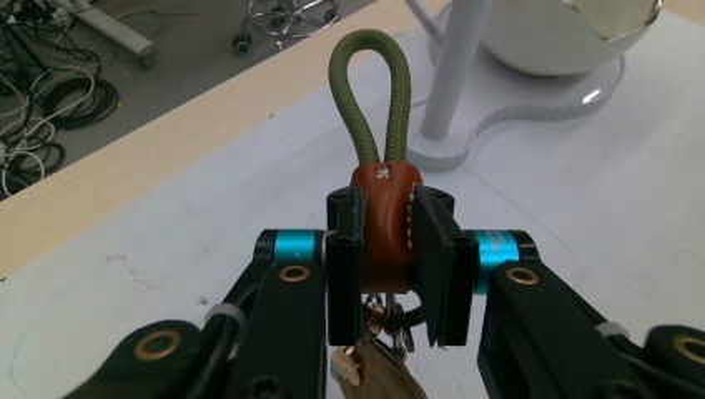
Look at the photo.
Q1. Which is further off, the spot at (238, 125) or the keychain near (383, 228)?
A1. the spot at (238, 125)

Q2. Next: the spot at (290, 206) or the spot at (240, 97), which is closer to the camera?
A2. the spot at (290, 206)

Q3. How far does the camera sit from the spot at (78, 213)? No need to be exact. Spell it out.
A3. twenty-six centimetres

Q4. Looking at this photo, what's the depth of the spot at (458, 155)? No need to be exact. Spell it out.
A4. twenty-six centimetres

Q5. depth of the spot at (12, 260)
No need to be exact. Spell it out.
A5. twenty-three centimetres

